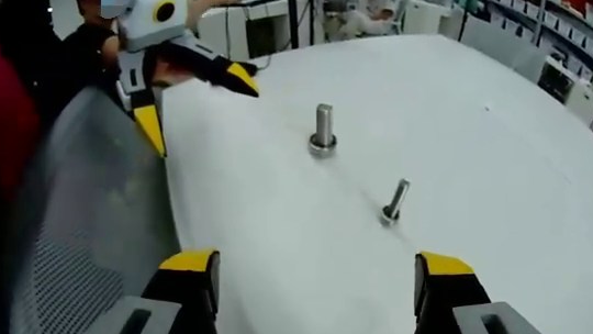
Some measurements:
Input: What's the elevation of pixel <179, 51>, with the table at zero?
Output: It's 14.7 cm up.
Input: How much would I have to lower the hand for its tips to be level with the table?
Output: The drop is 7.5 cm.
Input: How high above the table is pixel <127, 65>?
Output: It's 16.0 cm up.
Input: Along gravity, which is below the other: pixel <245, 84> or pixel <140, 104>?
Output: It's pixel <245, 84>.
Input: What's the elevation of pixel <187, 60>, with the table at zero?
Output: It's 13.5 cm up.
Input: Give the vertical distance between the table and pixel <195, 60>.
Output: It's 13.4 cm up.
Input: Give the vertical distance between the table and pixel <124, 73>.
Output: It's 15.4 cm up.
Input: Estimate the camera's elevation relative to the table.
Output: The camera is at 20.6 cm.
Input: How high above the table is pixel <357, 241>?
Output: Its height is 0.0 cm.
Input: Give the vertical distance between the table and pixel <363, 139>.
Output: It's 0.0 cm up.
